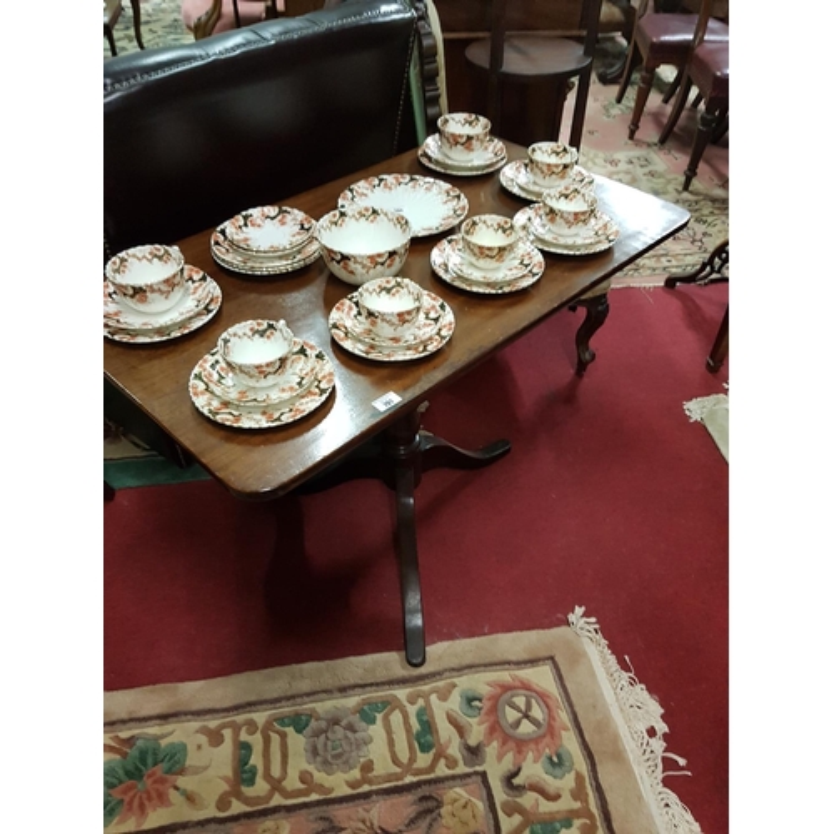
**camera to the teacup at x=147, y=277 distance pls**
Somewhere near 129.4 centimeters.

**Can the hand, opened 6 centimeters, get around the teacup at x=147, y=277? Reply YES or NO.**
NO.

